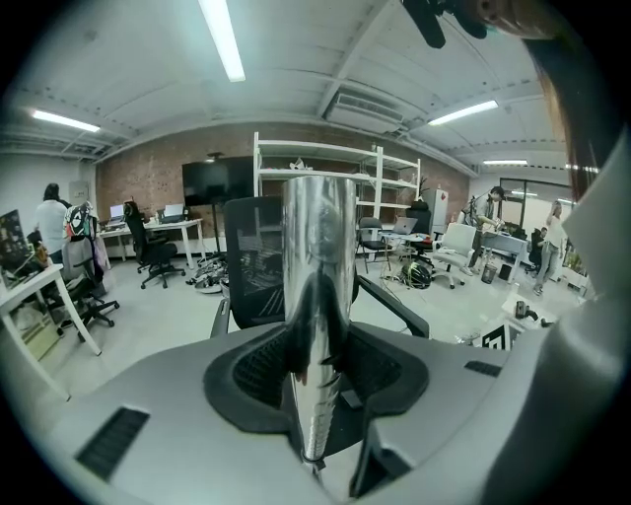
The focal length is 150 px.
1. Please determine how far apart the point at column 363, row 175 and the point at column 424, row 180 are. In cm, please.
231 centimetres
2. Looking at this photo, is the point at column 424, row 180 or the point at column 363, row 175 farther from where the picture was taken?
the point at column 424, row 180
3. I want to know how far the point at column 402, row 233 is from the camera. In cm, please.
165 centimetres
